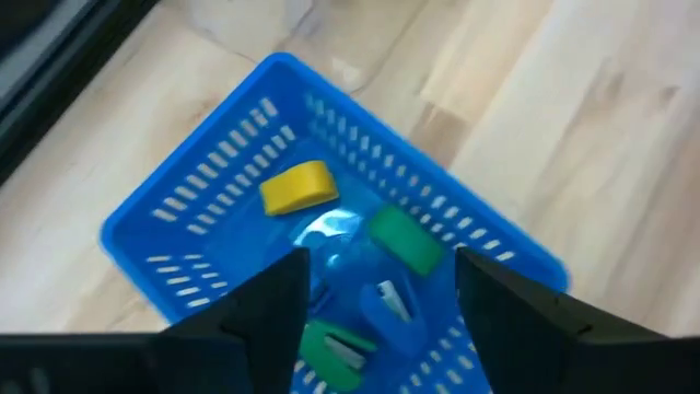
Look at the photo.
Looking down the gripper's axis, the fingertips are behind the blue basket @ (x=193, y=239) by 6.6 cm.
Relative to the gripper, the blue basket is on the left.
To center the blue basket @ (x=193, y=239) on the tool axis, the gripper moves 9.2 cm to the left and 2.5 cm down.
